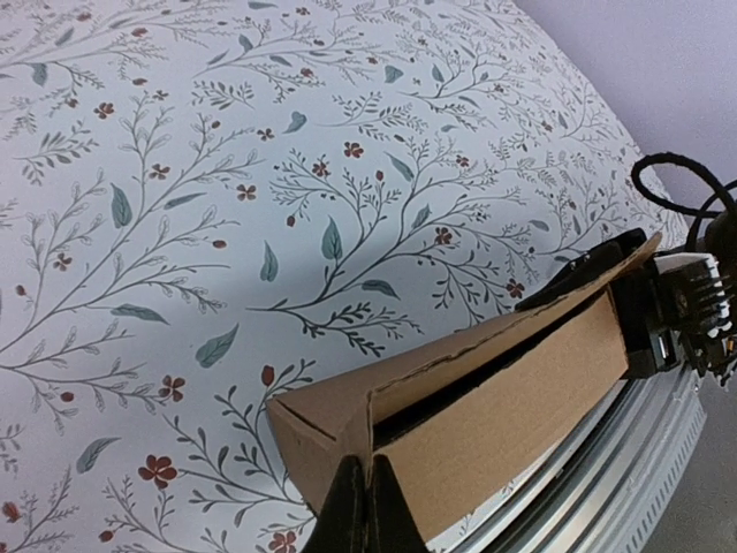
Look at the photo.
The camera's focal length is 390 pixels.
1. What is the distance between the camera and the spot at (472, 179)? Use a full sentence.
The depth of the spot at (472, 179) is 33.1 cm.
2. As seen in the photo, which lies farther from the camera: the spot at (496, 310) or the spot at (187, 257)? Use a full sentence.
Seen from the camera, of the spot at (496, 310) and the spot at (187, 257) the further one is the spot at (496, 310).
3. what depth is the spot at (184, 349) at
Use a full sentence.
The depth of the spot at (184, 349) is 19.9 cm.
4. Is the spot at (204, 80) farther from the camera than the spot at (329, 45), or is it the other way around? Use a full sentence.
Comparing how far the spot at (204, 80) and the spot at (329, 45) are from the camera, the farther is the spot at (329, 45).
5. depth of the spot at (275, 441)
Use a full sentence.
The spot at (275, 441) sits 19.5 cm from the camera.
